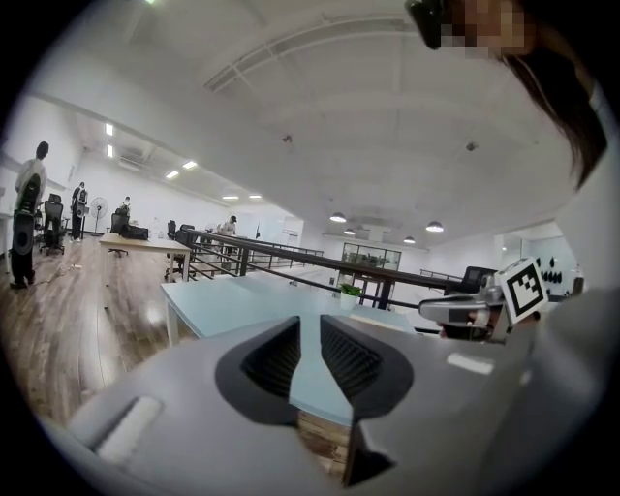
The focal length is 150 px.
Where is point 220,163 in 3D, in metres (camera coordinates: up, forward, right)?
(1.459, 2.159, -1.627)

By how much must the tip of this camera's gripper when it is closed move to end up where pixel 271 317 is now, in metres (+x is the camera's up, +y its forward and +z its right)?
(-0.257, 0.465, -0.178)

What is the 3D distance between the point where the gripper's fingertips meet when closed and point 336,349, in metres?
0.031

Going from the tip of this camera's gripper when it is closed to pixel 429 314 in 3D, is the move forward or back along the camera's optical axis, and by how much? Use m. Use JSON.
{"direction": "forward", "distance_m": 0.063}

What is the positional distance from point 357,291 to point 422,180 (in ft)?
12.661

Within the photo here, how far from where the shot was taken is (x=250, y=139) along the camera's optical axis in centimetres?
229.5

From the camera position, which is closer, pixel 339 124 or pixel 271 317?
pixel 271 317

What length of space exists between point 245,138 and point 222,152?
519 mm

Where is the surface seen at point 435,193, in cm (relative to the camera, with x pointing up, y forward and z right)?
(142.6, 319.6, 342.1)

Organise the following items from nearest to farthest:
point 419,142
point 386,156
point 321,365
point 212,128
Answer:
point 321,365, point 212,128, point 419,142, point 386,156

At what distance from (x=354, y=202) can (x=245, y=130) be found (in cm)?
396.0

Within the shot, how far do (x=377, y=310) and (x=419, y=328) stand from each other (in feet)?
1.450

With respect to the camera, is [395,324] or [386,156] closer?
[395,324]

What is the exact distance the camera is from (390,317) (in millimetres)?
752

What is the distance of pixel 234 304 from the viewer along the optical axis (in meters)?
0.602

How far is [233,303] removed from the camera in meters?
0.610

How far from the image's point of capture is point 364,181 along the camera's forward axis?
3742 millimetres

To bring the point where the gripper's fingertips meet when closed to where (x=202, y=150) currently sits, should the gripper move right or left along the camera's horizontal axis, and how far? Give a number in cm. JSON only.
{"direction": "left", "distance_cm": 178.6}

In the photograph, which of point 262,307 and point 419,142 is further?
point 419,142

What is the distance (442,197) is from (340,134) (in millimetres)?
3327

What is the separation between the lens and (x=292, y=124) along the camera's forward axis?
2378 millimetres

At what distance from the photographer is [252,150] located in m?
2.465

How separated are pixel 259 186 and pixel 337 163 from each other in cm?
196.0

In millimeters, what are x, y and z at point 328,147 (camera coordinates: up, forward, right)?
(2143, 2862, 380)

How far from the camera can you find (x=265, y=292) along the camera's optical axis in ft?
2.843

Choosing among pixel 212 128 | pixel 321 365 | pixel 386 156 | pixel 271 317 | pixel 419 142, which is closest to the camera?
pixel 321 365

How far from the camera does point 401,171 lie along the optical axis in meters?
3.010
